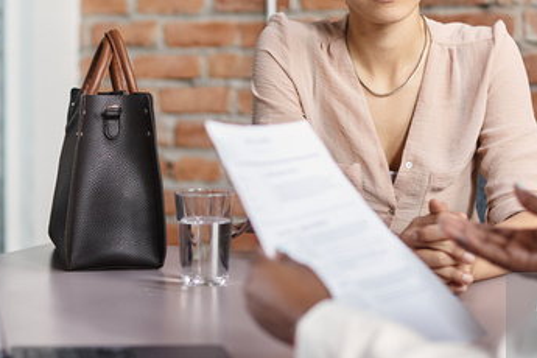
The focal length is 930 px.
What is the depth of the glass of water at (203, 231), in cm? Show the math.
Opposite edges: (201, 188), (205, 284)
True span ≈ 13.0 cm
Span in pixels = √((205 - 201)² + (284 - 188)²) = 96 px
Distance from the camera = focal length × true span / span in pixels = 930 × 13.0 / 96 = 125.9 cm
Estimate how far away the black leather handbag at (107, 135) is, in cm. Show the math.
Opposite edges: (105, 32), (112, 268)
True span ≈ 34.0 cm
Span in pixels = √((112 - 105)² + (268 - 32)²) = 236 px
Distance from the camera = focal length × true span / span in pixels = 930 × 34.0 / 236 = 134.0 cm
